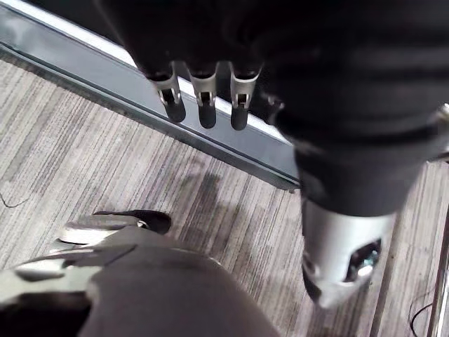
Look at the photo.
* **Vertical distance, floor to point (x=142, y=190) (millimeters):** 0
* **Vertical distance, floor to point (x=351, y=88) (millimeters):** 541
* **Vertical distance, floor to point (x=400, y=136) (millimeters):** 539
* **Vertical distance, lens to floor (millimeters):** 583
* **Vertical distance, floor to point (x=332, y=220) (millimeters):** 510
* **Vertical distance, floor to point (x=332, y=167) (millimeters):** 524
